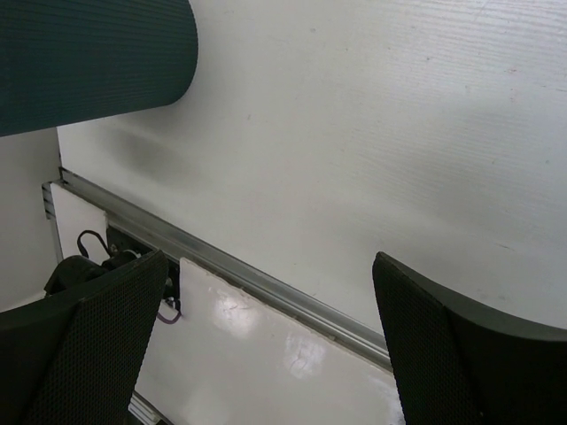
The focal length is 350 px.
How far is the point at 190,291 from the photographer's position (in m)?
0.591

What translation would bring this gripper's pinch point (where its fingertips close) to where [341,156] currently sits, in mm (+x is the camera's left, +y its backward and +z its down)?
(-68, -220, -82)

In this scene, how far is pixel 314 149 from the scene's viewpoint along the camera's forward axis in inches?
15.12

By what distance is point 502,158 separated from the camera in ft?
0.956

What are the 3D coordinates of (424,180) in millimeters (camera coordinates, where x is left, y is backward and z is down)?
(-135, -331, -36)

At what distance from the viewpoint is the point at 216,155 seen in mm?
465

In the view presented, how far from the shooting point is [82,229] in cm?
72.8

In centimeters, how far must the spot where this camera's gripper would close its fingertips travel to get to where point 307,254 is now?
29.0

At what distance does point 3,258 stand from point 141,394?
0.449 metres

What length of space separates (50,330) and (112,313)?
0.089ft

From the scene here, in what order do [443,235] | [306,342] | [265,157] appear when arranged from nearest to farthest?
[443,235] → [265,157] → [306,342]

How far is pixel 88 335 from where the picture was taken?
9.0 cm

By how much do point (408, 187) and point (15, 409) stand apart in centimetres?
33.2

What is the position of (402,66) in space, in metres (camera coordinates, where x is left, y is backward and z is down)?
(-0.107, -0.310, -0.136)

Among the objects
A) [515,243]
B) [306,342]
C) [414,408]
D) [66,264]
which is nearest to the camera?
[414,408]

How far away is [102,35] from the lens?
0.315 meters

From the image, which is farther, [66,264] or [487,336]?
[66,264]

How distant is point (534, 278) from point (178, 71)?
0.430 m

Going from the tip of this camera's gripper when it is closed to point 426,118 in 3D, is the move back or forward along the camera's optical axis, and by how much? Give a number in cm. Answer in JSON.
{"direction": "forward", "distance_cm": 16.4}

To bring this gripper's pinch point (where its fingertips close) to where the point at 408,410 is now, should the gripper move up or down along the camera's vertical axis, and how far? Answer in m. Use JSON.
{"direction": "down", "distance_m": 0.044}

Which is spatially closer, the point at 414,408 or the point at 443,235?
the point at 414,408

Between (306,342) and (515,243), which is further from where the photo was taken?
(306,342)

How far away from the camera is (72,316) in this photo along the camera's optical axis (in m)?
0.083

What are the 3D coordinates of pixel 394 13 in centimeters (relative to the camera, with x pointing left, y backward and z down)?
(-9.7, -30.0, -17.8)

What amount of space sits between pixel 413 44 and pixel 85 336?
1.062 ft

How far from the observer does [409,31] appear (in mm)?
298

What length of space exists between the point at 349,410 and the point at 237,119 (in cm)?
41.8
